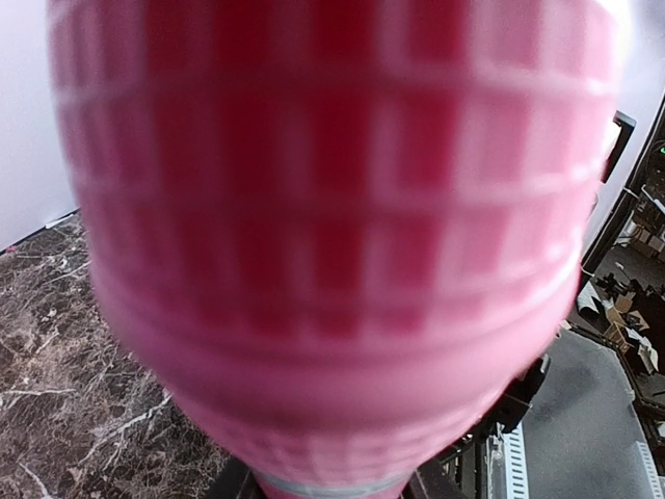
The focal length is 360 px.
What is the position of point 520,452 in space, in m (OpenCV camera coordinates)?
(0.273, 0.280, 0.389)

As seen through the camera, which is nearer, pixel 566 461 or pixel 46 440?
pixel 46 440

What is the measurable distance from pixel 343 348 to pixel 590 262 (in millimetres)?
842

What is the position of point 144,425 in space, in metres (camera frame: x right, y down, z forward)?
(-0.182, 0.178, 0.303)

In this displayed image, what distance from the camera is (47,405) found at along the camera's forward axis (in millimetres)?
269

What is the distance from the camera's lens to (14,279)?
0.375 metres

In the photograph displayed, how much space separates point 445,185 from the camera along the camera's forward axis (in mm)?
39

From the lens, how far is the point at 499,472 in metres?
0.357

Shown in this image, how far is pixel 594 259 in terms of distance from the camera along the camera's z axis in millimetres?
634

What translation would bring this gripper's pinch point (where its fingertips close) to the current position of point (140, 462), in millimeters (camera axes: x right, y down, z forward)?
(-177, 148, 176)

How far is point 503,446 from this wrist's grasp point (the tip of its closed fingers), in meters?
0.445

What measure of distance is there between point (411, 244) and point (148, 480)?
35.0cm

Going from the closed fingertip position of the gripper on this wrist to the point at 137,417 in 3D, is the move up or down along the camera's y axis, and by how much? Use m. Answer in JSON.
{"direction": "down", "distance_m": 0.118}

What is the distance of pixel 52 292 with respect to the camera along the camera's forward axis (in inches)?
15.34

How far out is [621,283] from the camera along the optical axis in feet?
10.714

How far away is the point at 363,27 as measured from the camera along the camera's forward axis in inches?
1.27

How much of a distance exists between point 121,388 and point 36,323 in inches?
5.99

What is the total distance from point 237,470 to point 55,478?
1.013 feet

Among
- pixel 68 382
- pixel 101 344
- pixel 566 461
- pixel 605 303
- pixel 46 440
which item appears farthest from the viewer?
pixel 605 303

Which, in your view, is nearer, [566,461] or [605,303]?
[566,461]

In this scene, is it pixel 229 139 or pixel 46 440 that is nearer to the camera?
pixel 229 139

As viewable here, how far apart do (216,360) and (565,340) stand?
87.1cm

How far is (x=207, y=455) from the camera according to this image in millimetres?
301

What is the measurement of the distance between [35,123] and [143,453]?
20.10 inches

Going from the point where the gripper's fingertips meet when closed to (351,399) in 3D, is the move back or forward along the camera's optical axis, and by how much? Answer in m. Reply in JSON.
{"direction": "back", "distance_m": 0.045}

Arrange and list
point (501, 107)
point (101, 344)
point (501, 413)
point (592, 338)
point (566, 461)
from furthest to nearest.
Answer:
1. point (592, 338)
2. point (566, 461)
3. point (101, 344)
4. point (501, 413)
5. point (501, 107)

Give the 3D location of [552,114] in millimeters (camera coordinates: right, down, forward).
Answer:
(29, -17, 36)
